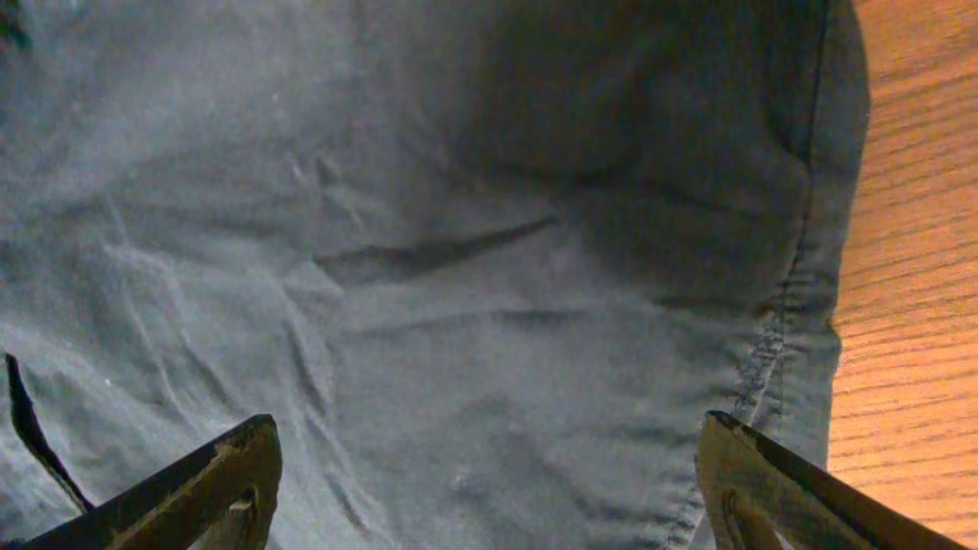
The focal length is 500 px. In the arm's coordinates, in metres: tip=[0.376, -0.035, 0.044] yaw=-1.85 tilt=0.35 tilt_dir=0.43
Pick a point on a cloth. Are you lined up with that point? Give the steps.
Cloth: at (436, 226)
Where the gripper would land: (528, 360)
Gap right in the image ≈ -0.029 m
Gap up in the image ≈ 0.040 m
Image right, in the arm's axes = (cos(yaw), sin(yaw)) = (cos(-1.85), sin(-1.85)) = (-0.276, -0.961)
Image up, in the arm's axes = (-sin(yaw), cos(yaw)) = (0.961, -0.276)
Move = gap right × image right + gap up × image up = -0.029 × (-0.276, -0.961) + 0.040 × (0.961, -0.276) = (0.046, 0.017) m
New position = tip + move = (0.376, -0.035) + (0.046, 0.017) = (0.422, -0.018) m
Distance to move = √(0.046² + 0.017²) = 0.049 m
Lined up (within 0.02 m)? 0.049 ≥ 0.02, so no
